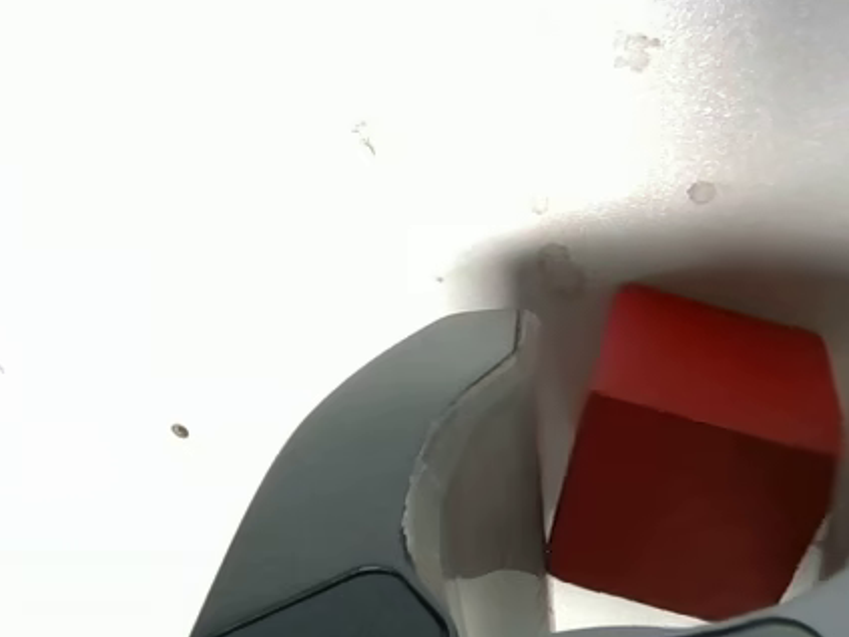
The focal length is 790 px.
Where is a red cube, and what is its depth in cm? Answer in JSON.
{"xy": [693, 501], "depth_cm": 11.7}
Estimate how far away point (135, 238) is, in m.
0.16
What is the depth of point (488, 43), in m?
0.13
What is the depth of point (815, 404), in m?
0.12
